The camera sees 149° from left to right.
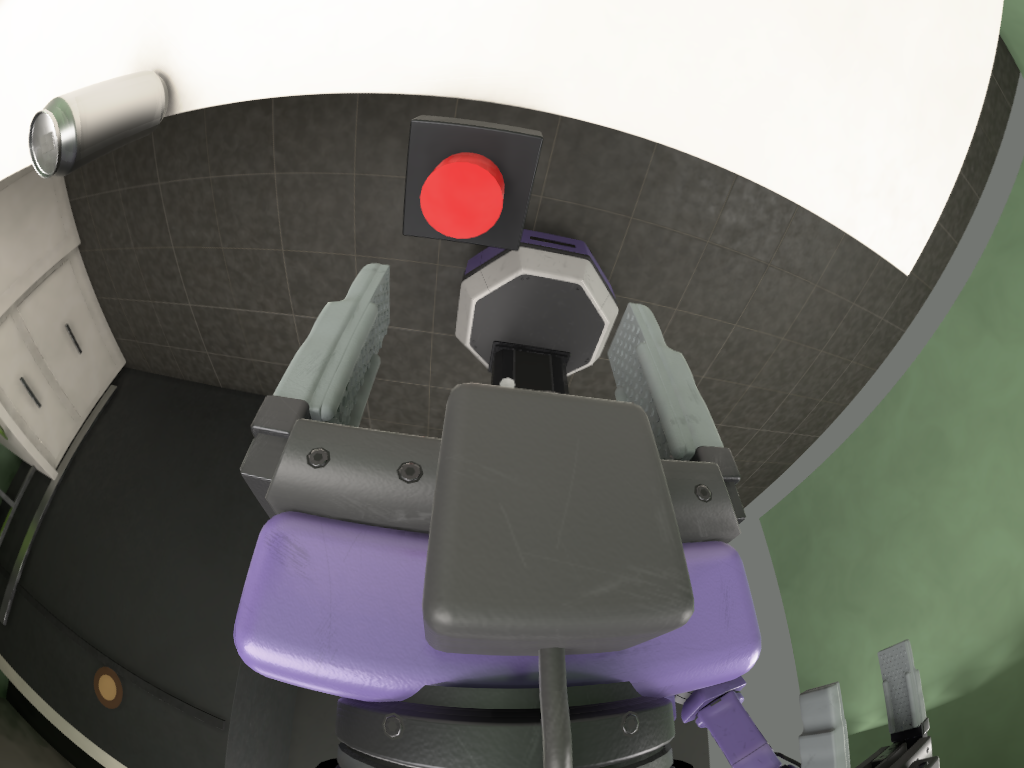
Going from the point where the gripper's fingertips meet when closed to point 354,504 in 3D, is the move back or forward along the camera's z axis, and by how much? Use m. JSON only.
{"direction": "back", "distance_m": 0.094}

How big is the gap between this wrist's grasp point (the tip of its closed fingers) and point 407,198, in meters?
0.160

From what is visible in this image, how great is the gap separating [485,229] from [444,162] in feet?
0.170

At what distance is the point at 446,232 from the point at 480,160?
0.052 m

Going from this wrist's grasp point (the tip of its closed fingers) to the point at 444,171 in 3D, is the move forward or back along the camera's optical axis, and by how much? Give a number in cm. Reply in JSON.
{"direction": "forward", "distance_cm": 5.4}

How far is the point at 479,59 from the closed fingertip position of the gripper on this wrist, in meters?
0.203

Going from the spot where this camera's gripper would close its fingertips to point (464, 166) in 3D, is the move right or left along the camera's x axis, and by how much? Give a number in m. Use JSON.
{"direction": "left", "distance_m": 0.026}

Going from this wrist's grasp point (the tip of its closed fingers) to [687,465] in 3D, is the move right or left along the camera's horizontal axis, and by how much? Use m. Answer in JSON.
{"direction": "right", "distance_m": 0.042}

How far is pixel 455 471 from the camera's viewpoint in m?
0.045

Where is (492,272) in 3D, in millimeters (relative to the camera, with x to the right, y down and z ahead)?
(-55, -317, 1082)

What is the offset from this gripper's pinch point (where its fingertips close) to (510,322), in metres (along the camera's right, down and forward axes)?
(-0.002, -0.154, 1.003)

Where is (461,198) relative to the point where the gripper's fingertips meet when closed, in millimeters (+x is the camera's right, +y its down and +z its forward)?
(-29, -85, 67)

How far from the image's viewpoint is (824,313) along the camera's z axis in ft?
4.421

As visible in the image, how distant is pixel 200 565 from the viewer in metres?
1.106

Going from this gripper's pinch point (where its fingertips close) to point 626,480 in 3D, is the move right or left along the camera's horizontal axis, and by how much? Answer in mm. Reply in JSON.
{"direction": "right", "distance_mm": 17}

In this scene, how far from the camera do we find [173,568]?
3.440ft

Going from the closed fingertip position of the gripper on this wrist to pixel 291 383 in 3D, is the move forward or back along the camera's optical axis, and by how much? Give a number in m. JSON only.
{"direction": "back", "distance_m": 0.067}

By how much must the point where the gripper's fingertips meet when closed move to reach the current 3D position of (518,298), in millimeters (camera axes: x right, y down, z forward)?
(21, -214, 943)

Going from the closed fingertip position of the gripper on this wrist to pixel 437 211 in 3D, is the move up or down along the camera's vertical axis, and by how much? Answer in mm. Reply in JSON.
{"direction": "up", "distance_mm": 79}

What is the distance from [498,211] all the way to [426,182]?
0.160ft
